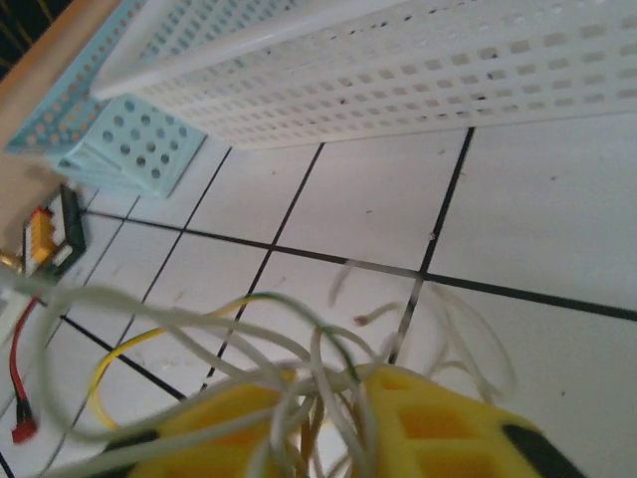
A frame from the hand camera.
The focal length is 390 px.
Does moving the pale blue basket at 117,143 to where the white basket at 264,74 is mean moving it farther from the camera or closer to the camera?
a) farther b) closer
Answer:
b) closer
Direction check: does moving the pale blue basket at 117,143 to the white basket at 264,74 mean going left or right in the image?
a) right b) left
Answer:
a) right
